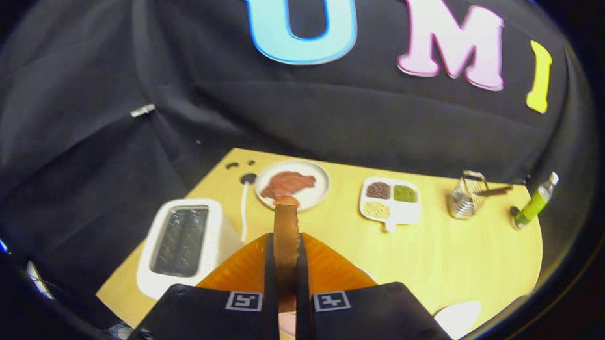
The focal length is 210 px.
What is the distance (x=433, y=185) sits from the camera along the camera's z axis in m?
0.544

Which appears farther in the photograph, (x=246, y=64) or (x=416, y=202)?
(x=246, y=64)

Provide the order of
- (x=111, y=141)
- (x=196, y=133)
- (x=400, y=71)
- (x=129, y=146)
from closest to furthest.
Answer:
(x=400, y=71) → (x=111, y=141) → (x=129, y=146) → (x=196, y=133)

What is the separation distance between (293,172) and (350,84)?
325mm

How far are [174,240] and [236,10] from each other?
65.9 cm

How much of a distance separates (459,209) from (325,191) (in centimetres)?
36.7

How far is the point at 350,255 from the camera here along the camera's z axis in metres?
0.413

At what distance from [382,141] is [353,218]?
0.933ft

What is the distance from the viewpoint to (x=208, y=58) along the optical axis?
0.554 meters

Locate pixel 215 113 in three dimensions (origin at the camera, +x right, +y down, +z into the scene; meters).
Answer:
(-0.328, -0.241, 0.727)

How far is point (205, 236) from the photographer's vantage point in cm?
27.2

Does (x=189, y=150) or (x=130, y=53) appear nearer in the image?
(x=130, y=53)

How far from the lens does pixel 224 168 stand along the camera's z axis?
2.265 ft

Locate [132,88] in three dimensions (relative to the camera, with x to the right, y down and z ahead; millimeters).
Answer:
(-649, -343, 562)

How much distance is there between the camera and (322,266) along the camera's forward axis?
107 mm

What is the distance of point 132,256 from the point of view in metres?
0.361

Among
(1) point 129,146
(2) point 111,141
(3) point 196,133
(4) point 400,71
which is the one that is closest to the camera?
(4) point 400,71

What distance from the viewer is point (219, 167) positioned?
27.23 inches

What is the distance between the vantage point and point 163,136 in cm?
76.8

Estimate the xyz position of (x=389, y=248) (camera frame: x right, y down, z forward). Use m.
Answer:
(0.192, 0.199, 0.412)

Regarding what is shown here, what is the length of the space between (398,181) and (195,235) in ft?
1.685

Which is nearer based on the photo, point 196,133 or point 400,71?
point 400,71

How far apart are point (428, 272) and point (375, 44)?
0.607 meters
